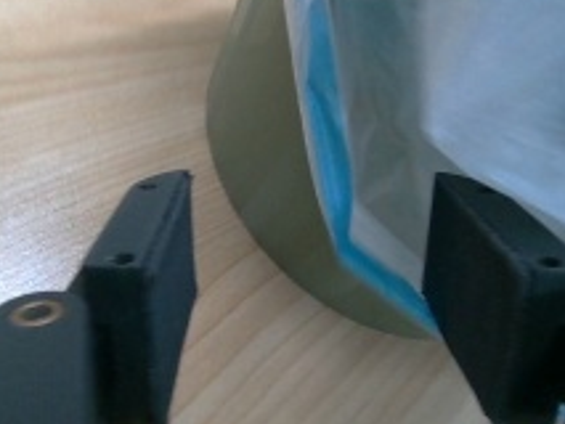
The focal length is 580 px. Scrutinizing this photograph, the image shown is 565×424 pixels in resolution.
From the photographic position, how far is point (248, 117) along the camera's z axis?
0.18m

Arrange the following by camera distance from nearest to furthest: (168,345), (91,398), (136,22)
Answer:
(91,398), (168,345), (136,22)

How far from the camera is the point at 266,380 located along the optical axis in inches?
7.03

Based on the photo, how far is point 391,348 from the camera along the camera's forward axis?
203 millimetres

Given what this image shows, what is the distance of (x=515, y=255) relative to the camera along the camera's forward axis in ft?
0.26

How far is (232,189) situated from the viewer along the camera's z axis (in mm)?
200

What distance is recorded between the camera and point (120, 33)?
0.718 feet

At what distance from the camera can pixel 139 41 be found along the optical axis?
0.725 feet

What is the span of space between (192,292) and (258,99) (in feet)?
0.26

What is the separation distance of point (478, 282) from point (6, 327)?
2.64 inches

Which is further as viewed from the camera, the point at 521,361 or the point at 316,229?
the point at 316,229

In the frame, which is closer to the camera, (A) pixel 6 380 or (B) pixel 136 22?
(A) pixel 6 380

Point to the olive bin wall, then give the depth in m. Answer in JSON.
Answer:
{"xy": [258, 170], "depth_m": 0.182}

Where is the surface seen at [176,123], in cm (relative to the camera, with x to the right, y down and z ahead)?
(-3.8, -3.2, 21.0)

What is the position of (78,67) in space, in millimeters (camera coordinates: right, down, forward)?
(-72, -51, 203)

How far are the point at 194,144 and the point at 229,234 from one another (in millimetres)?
37

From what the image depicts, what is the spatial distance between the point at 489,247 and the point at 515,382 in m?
0.02

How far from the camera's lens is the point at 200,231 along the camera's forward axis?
0.19 m
